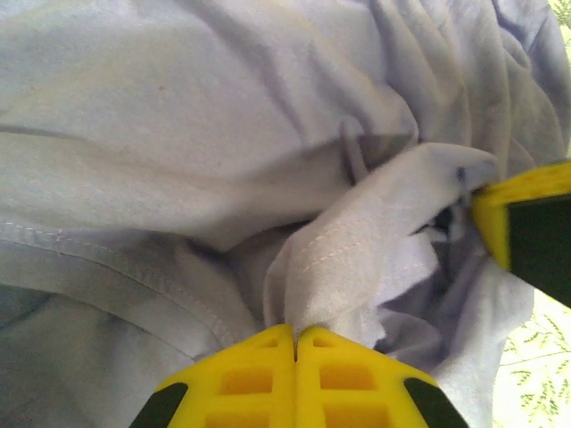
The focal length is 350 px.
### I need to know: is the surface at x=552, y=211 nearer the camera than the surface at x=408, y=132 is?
Yes.

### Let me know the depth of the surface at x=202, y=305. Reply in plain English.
The surface at x=202, y=305 appears at a camera distance of 15.0 centimetres.

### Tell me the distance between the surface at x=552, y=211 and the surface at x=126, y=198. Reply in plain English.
distance from the surface at x=552, y=211 to the surface at x=126, y=198 is roughly 16.1 centimetres

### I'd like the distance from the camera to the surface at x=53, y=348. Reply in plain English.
Relative to the camera, the surface at x=53, y=348 sits at a depth of 13.4 centimetres.

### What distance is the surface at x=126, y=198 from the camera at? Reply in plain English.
The depth at the surface at x=126, y=198 is 12.1 centimetres.

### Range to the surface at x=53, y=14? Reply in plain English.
The surface at x=53, y=14 sits 14.8 centimetres from the camera.

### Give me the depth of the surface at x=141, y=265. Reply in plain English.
The depth of the surface at x=141, y=265 is 14.0 centimetres.

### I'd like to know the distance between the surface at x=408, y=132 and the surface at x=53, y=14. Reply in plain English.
The distance separating the surface at x=408, y=132 and the surface at x=53, y=14 is roughly 18.3 centimetres.

